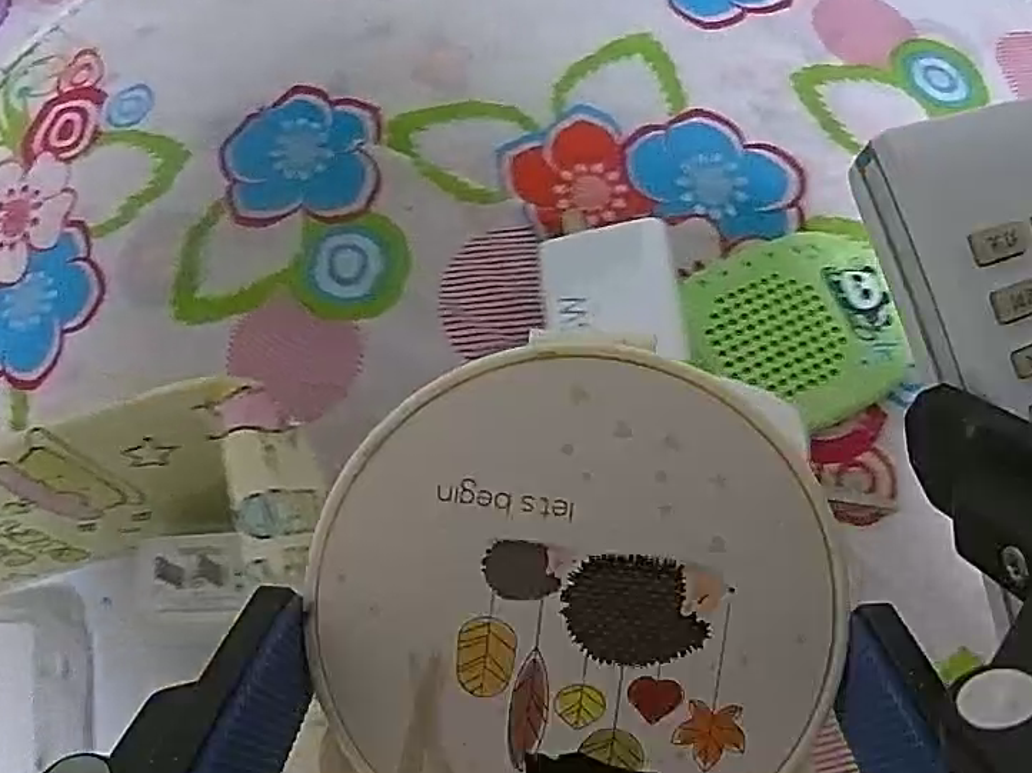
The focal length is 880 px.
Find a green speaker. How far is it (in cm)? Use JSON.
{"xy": [788, 319], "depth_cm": 31.3}
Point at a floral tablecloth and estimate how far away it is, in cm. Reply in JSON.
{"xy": [416, 47], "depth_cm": 38.3}
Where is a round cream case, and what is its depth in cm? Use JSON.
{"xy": [579, 605], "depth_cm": 11.3}
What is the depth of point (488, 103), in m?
0.367
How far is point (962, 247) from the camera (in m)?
0.116
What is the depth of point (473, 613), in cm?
11.2
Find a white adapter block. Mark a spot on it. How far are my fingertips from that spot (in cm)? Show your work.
Where the fingertips would meet: at (567, 604), depth ≈ 13.1 cm
White adapter block: at (611, 276), depth ≈ 29.7 cm
Ahead = object depth - fingertip depth = 29.7 - 13.1 = 16.6 cm
Right of the fingertips ≈ 1.5 cm
Down from the fingertips ≈ -6.8 cm
Straight-line distance = √(ahead² + right² + down²) = √(16.6² + 1.5² + (-6.8)²) = 18.0 cm
